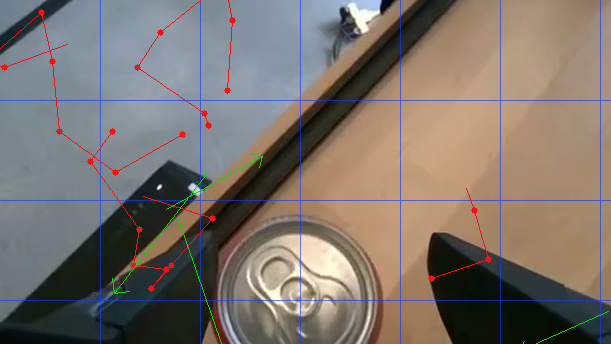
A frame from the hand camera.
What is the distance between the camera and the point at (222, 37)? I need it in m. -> Its depth is about 1.236 meters.
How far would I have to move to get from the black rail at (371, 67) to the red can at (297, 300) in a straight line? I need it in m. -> Roughly 0.209 meters.
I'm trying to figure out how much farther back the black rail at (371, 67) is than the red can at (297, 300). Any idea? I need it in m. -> 0.167 meters.
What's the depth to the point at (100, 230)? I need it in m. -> The depth is 0.630 meters.
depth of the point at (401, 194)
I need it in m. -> Its depth is about 0.271 meters.
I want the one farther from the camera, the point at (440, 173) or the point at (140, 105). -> Looks like the point at (140, 105).
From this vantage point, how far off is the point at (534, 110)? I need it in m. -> Looks like 0.300 meters.
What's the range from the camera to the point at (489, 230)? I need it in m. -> 0.266 meters or so.
